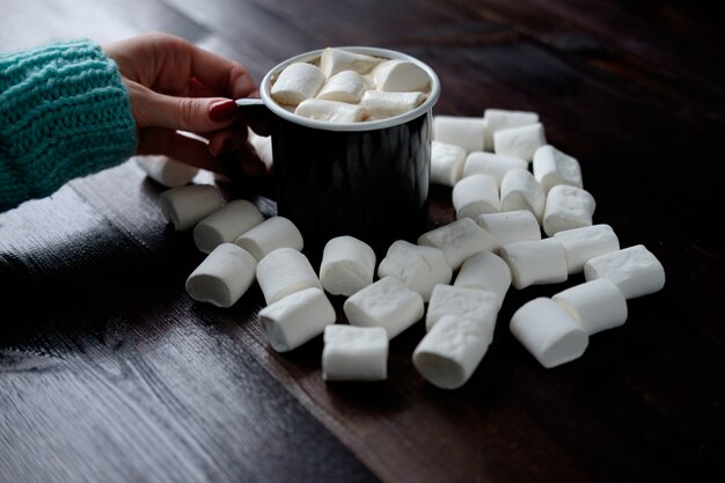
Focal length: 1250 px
How far into the scene is the marshmallow at (548,333), counting from the camera in mm?
559 mm
I need to know: is the white rim of mug over 1000 mm from the camera?
No
Which is the far one, the point at (49,356) or the point at (629,90)?
The point at (629,90)
Compute the depth of the point at (55,175) in camera coordinates. Measure in mm.
619 mm
